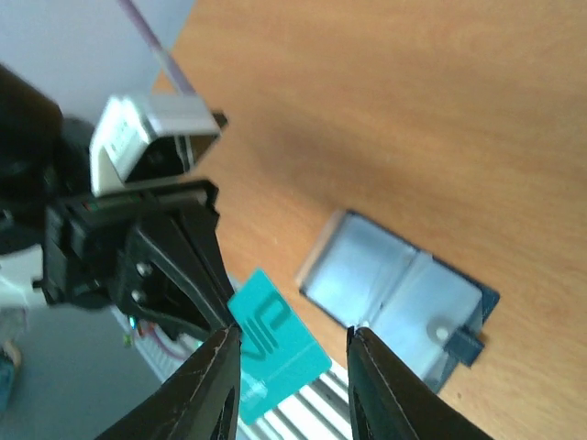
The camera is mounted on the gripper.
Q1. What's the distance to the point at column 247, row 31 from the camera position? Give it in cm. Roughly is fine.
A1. 52 cm

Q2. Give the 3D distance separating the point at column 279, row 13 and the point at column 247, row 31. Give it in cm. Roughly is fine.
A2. 6 cm

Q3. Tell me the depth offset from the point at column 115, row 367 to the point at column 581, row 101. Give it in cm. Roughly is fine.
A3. -23 cm

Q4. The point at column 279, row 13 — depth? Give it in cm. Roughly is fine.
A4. 49 cm

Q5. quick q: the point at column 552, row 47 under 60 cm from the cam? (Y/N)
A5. Y

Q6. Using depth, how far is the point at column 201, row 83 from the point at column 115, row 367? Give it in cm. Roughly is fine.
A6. 44 cm

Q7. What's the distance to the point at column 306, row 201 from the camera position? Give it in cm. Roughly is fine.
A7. 41 cm

